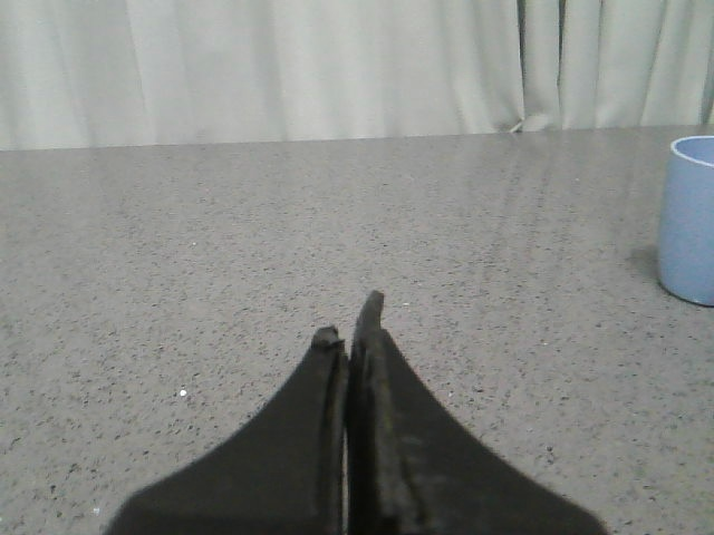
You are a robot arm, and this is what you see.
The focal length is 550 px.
the surface at (630, 259) z-depth ... 453 millimeters
the surface at (41, 479) z-depth ... 267 millimeters
the surface at (539, 107) z-depth ... 784 millimeters
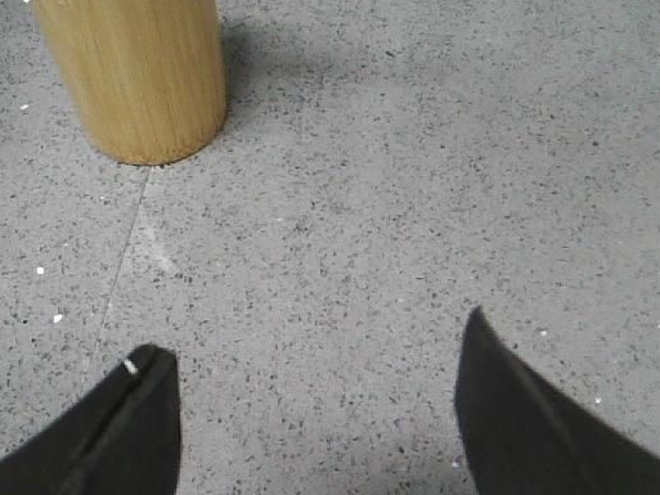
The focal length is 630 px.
the surface at (192, 408) z-depth ... 271 millimeters
the surface at (257, 143) z-depth ... 343 millimeters
the surface at (319, 327) z-depth ... 292 millimeters
